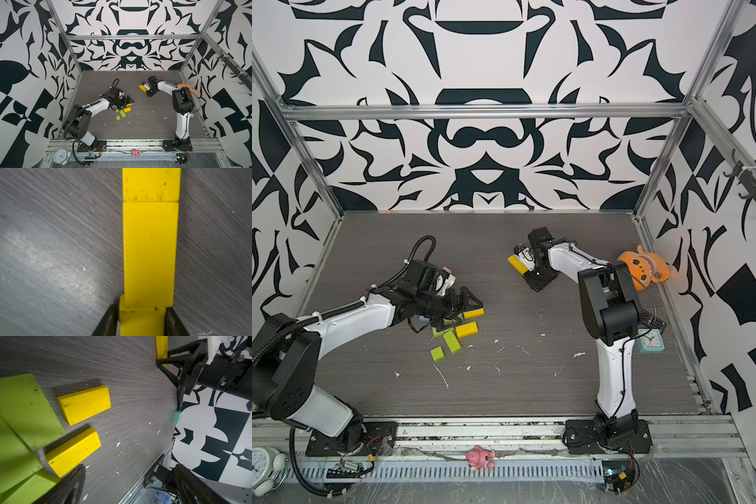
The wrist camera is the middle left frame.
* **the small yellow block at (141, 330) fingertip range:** 14 mm
